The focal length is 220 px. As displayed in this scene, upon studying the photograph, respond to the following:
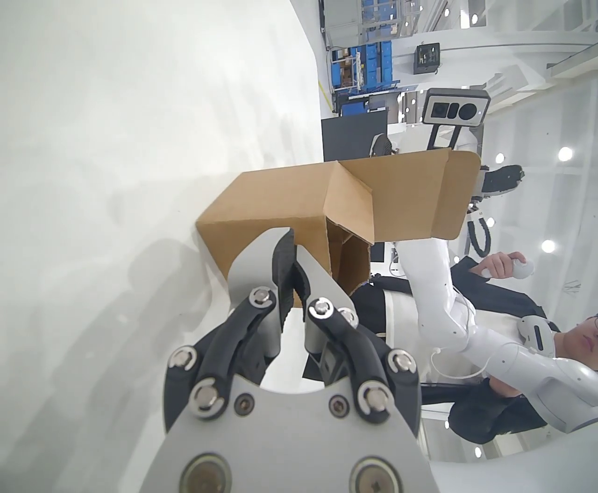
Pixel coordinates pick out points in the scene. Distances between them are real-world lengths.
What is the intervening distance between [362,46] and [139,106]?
7.680m

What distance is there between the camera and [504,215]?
469.9 centimetres

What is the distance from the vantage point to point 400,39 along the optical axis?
5.198 m

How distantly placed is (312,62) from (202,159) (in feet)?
1.623

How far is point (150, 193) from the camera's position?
0.357 ft

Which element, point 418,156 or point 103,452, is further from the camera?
point 418,156

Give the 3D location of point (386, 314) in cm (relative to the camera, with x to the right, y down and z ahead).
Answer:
(30.1, 20.8, 70.5)

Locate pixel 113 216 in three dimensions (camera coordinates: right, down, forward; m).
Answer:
(-0.076, -0.014, 0.092)

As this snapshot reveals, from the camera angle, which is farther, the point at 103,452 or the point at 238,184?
the point at 238,184

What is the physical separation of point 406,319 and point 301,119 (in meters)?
0.630

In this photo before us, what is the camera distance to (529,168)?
14.364 ft

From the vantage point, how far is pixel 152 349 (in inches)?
4.25

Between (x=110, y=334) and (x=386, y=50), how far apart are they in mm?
7766

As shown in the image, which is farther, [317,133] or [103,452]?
[317,133]

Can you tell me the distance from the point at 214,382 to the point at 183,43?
0.599ft

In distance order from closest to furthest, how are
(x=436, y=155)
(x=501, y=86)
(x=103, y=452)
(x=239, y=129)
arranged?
(x=103, y=452)
(x=436, y=155)
(x=239, y=129)
(x=501, y=86)

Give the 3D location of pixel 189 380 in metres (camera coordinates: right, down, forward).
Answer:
(-0.029, 0.037, 0.062)

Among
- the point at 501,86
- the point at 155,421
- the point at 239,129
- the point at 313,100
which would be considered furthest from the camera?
the point at 501,86

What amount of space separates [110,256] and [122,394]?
6.1cm

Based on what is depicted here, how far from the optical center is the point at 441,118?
252mm

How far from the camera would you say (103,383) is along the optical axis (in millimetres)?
85

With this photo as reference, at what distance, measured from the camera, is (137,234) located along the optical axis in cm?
10.2

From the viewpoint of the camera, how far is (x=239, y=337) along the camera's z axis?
0.072 metres
